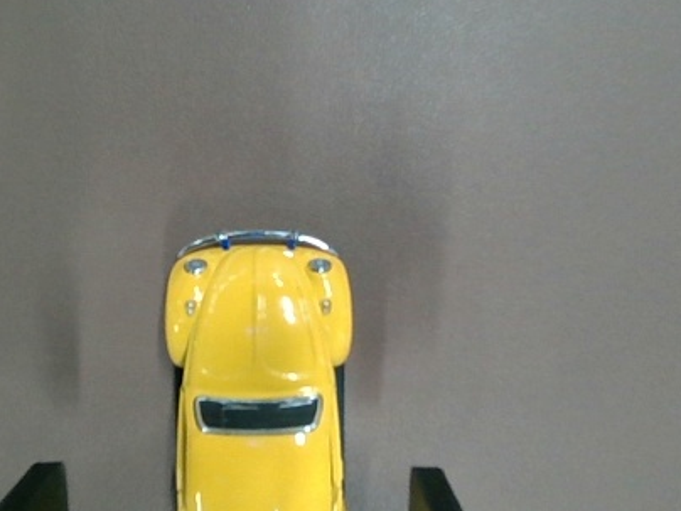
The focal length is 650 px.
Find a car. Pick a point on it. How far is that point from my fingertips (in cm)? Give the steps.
Where the fingertips would meet: at (244, 486), depth ~ 16.4 cm
Car: at (258, 415), depth ~ 15.1 cm
Forward = object depth - fingertip depth = 15.1 - 16.4 = -1.3 cm
Right of the fingertips ~ 0.4 cm
Down from the fingertips ~ -2.1 cm
Distance = sqrt(forward**2 + right**2 + down**2) = sqrt((-1.3)**2 + 0.4**2 + (-2.1)**2) = 2.5 cm
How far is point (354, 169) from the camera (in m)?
0.179
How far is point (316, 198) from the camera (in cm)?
18.0
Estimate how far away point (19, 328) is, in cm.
17.9
